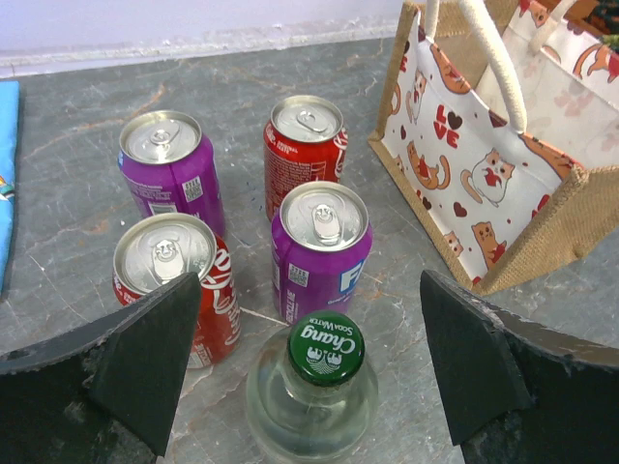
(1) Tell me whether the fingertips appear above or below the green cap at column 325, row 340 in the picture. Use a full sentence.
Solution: The fingertips appear above the green cap at column 325, row 340 in the picture.
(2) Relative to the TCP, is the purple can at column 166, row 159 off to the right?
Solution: no
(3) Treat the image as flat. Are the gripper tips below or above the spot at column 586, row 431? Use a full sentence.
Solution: In the image, the gripper tips are above the spot at column 586, row 431.
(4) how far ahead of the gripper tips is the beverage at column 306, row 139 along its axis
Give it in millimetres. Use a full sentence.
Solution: Only counting the approach direction, the beverage at column 306, row 139 is forward of the fingertip plane by 141 mm.
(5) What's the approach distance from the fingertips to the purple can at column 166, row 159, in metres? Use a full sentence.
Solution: Counting only the direction the gripper points, the purple can at column 166, row 159 is ahead of the jaw tips by 0.113 m.
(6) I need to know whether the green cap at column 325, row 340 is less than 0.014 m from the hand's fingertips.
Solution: no
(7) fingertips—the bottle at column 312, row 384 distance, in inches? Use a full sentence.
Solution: From the end effector fingertips to the bottle at column 312, row 384 it is 1.6 in.
